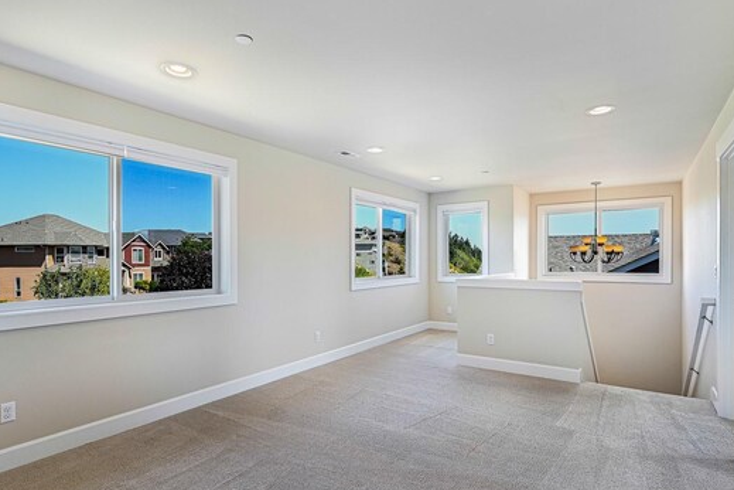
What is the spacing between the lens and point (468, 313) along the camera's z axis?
4.96 m

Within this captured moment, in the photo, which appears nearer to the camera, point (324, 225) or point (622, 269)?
point (324, 225)

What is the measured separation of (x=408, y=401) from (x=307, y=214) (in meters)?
2.36

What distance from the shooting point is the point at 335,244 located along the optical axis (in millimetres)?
5252

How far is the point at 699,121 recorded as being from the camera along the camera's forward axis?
3.69 metres

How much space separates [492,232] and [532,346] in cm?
270

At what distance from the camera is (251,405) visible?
355 cm

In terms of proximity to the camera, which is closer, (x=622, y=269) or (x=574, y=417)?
(x=574, y=417)

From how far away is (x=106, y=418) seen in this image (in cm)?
292

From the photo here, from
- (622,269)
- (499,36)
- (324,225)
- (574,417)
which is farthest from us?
(622,269)

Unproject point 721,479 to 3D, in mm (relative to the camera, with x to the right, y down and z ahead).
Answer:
(2040, 1350, 2368)

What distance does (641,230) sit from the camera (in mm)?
6761

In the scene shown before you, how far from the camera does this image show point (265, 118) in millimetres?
3538

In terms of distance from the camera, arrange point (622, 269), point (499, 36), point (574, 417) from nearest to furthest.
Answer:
point (499, 36) < point (574, 417) < point (622, 269)

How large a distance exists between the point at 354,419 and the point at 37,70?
128 inches

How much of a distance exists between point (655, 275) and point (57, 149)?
768 centimetres

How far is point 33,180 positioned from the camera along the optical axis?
2732 mm

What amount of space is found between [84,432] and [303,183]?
10.1 feet

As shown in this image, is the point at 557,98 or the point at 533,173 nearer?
the point at 557,98

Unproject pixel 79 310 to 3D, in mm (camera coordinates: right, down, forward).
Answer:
(-1989, 458, 2813)

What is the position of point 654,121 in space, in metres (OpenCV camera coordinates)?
(2.48, -1.06, 3.69)

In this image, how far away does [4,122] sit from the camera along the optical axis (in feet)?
8.39

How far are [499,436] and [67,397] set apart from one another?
9.91ft
